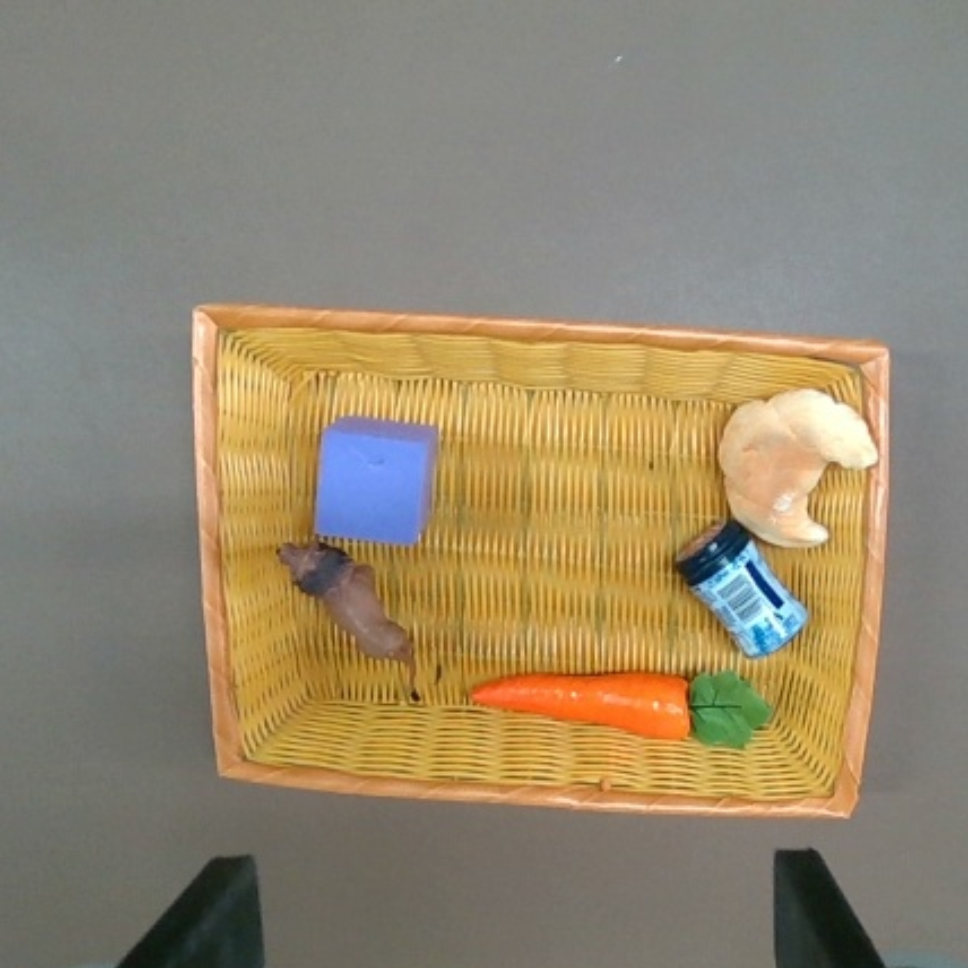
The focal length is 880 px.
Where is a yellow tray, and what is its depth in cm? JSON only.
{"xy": [530, 788], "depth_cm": 53.4}
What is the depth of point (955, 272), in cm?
54.0
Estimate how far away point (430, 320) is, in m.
0.484
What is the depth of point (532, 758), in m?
0.553
